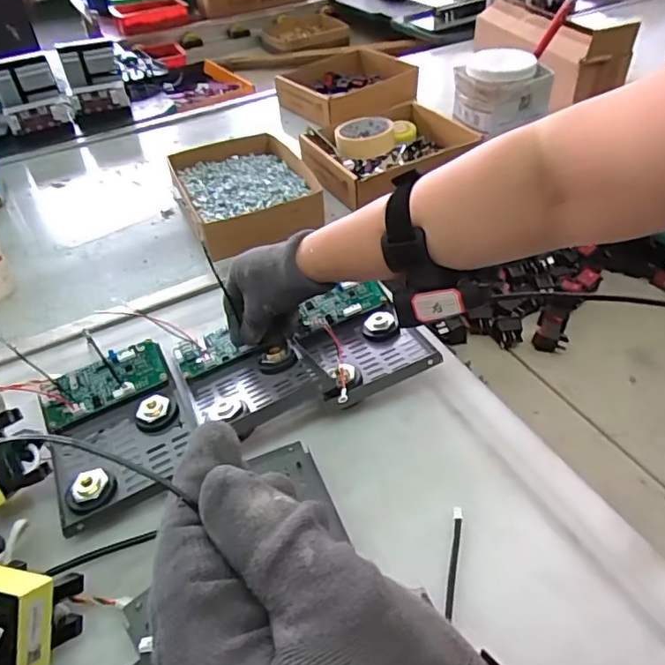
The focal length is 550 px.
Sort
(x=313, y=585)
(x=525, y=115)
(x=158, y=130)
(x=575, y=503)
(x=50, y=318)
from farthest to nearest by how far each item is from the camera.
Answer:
(x=158, y=130) → (x=525, y=115) → (x=50, y=318) → (x=575, y=503) → (x=313, y=585)

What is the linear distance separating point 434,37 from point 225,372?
4.008ft

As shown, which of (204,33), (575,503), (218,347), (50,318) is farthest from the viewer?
(204,33)

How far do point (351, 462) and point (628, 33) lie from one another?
83.2cm

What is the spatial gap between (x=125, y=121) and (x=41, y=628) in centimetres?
96.2

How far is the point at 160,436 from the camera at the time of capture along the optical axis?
1.581 feet

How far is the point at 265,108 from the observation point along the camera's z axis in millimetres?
1069

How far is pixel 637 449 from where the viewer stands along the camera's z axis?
0.56 metres

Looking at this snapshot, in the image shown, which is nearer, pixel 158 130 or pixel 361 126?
pixel 361 126

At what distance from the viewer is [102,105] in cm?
105.9

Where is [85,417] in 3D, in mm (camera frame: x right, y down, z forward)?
(-224, 76, 495)

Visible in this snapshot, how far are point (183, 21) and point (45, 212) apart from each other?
3.554 feet

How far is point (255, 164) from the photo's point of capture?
0.81m

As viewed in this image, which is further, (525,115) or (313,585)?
(525,115)

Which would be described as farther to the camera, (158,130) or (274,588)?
(158,130)

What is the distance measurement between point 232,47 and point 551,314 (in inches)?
54.78

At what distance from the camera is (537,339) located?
0.65 metres

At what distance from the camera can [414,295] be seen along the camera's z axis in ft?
1.40

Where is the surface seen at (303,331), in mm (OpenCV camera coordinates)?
(-30, -2, 569)

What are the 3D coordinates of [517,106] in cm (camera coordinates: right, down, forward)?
(26.9, -33.1, 78.4)

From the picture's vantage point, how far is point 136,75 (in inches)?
47.60

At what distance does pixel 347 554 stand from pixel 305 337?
1.409ft

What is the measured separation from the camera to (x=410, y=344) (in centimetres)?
53.3
